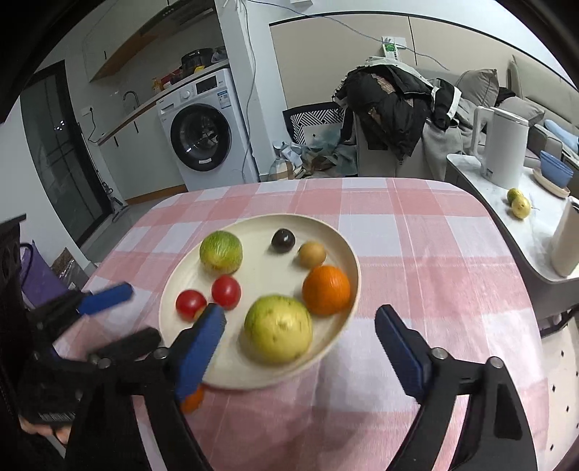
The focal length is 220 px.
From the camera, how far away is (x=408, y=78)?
697 mm

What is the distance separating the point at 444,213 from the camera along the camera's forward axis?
241 mm

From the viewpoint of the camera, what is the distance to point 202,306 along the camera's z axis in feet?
0.611

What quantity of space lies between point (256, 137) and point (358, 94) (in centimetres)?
74.8

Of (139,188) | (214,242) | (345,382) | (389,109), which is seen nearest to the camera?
(345,382)

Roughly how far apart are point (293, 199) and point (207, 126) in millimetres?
1459

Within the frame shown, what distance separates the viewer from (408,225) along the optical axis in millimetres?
239

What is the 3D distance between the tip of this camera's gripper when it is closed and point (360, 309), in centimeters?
7.1

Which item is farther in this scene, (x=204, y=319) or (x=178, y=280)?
(x=178, y=280)

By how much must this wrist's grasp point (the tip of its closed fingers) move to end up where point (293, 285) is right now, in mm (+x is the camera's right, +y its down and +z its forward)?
(-5, -3, 78)

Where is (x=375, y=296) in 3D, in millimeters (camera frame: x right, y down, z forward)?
(67, 41, 182)

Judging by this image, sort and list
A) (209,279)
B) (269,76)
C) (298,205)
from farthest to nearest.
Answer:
(269,76) > (298,205) > (209,279)

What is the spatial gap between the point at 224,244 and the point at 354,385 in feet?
0.554

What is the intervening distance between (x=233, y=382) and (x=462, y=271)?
225 millimetres

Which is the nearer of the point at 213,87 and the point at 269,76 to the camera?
the point at 213,87

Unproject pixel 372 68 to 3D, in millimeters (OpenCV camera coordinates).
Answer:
(355, -863, 744)

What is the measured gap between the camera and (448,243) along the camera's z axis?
0.206 metres

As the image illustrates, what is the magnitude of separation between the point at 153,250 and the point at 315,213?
0.280 m

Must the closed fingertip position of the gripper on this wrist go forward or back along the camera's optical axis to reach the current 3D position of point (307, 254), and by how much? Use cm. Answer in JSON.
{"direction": "forward", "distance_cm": 8.1}

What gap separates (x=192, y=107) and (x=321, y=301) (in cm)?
153.8

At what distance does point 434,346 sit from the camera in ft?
0.441

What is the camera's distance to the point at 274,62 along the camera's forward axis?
4.138 feet

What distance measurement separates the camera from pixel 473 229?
0.688 feet

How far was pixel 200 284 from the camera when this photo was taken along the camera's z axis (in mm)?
232

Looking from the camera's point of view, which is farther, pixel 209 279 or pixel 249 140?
pixel 249 140

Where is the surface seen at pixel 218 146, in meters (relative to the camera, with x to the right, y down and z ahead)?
(-0.524, -0.687, 1.289)

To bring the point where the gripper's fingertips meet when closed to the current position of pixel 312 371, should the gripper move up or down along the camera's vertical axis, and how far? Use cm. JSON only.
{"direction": "down", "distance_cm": 5.3}
